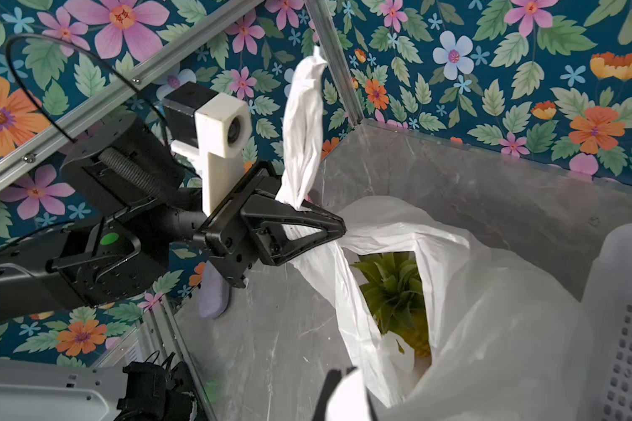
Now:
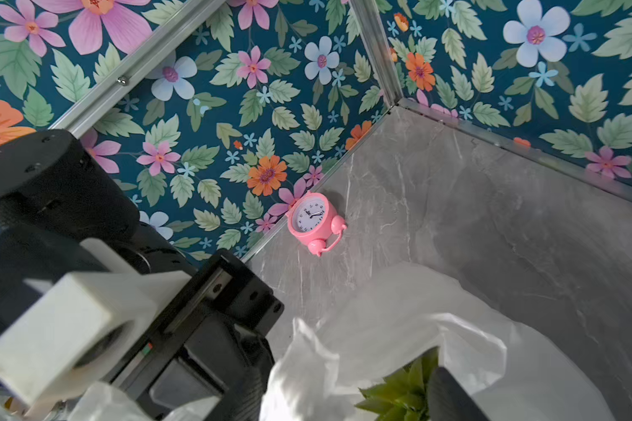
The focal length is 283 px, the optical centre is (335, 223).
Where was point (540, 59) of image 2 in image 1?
[458, 73]
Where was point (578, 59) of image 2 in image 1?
[482, 70]
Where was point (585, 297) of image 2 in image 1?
[508, 232]
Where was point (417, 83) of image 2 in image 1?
[375, 104]
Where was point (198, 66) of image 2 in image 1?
[197, 78]
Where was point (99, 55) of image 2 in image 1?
[117, 60]
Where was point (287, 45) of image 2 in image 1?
[270, 68]
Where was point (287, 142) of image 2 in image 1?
[268, 150]
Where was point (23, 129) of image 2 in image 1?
[38, 116]
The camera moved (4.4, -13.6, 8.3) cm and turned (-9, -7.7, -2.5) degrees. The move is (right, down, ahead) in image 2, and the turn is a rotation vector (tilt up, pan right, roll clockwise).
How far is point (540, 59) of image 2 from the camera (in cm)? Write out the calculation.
In image 1: (458, 73)
Lens distortion: small, but non-square pixels can throw off triangulation
Depth: about 39.1 cm
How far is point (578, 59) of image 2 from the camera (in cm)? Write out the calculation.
In image 1: (482, 70)
Lens distortion: small, but non-square pixels can throw off triangulation
Depth: about 35.2 cm
